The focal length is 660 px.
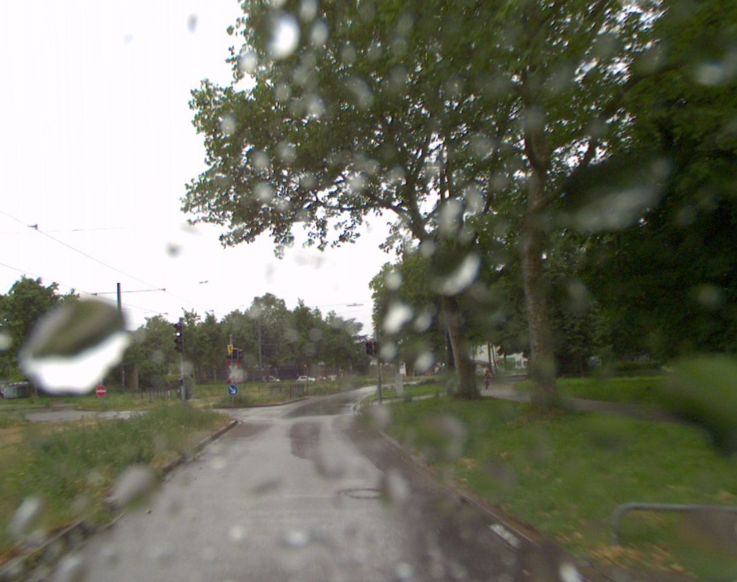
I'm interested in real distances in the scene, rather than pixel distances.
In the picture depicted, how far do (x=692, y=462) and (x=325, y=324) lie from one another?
52334 millimetres

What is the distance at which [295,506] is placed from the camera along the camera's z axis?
762 centimetres

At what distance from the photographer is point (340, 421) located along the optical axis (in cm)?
2232

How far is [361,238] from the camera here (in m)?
24.6

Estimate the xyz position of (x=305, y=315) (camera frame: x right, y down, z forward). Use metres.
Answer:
(-5.43, 2.02, 53.45)

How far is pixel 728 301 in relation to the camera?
20711mm

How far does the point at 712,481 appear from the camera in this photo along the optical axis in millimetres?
7581

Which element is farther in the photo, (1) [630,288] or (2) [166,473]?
(1) [630,288]

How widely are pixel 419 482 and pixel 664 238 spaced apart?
17941 mm

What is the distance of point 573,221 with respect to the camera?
2162 centimetres

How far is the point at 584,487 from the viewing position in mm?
7933

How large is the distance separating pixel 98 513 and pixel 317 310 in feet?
178

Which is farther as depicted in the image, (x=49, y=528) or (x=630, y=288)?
(x=630, y=288)

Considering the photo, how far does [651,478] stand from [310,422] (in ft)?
50.2

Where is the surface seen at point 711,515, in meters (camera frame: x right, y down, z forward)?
(2.96, 1.96, 5.99)

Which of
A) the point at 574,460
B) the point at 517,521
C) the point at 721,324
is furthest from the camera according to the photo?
the point at 721,324

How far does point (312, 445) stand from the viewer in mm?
14537

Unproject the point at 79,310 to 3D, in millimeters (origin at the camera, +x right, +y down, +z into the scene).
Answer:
(-25972, 1683, 56162)

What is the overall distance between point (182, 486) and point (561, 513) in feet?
16.9

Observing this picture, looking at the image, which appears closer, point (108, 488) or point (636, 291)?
point (108, 488)

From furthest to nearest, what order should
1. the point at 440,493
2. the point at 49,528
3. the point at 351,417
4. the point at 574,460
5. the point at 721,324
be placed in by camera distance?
the point at 351,417 > the point at 721,324 > the point at 574,460 > the point at 440,493 > the point at 49,528

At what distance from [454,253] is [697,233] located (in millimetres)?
8506

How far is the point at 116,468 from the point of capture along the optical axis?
29.1ft
